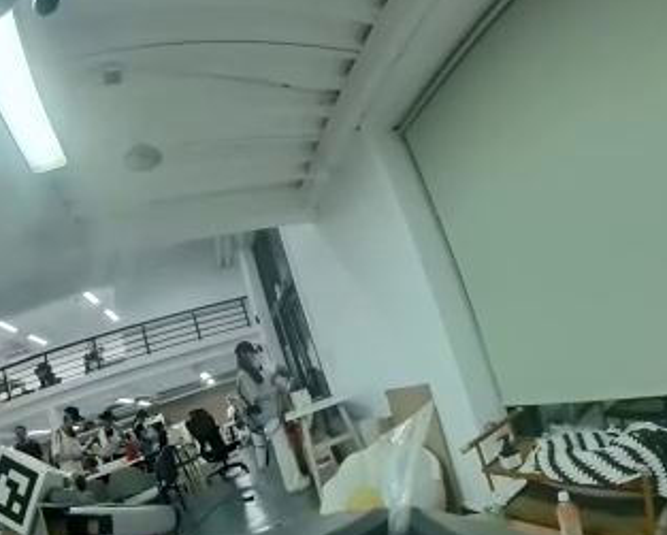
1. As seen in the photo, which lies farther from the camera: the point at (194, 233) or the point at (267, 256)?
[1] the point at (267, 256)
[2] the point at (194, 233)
[1] the point at (267, 256)
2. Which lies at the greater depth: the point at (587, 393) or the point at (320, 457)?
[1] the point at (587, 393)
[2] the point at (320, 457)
[2] the point at (320, 457)
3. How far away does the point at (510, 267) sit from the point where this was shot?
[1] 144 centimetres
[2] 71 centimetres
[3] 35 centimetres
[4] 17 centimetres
[1] 144 centimetres
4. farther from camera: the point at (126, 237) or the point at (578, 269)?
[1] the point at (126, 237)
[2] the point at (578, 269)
[1] the point at (126, 237)
